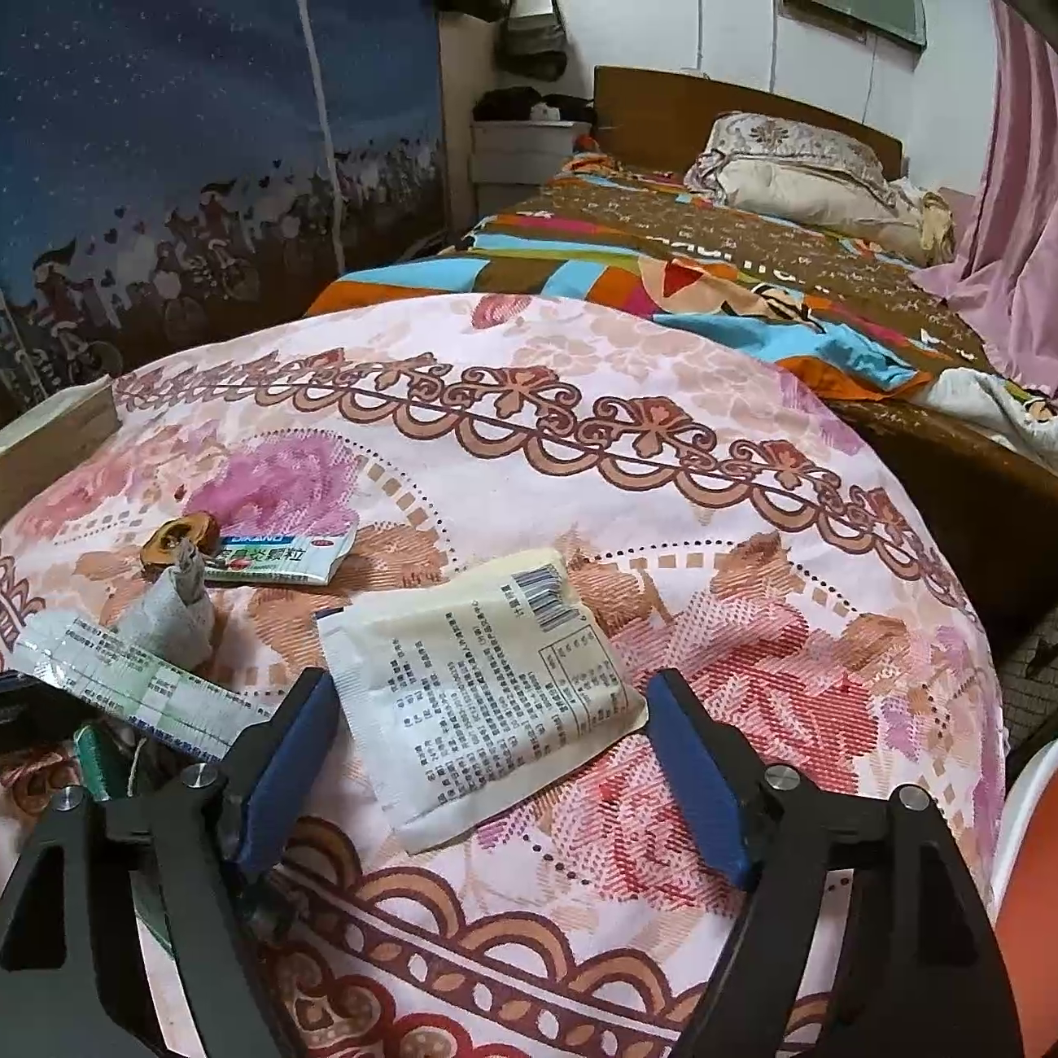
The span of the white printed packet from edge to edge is 63 millimetres.
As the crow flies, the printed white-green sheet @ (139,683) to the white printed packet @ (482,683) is 80 millimetres.
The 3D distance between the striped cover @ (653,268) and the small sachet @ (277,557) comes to 591 millimetres.
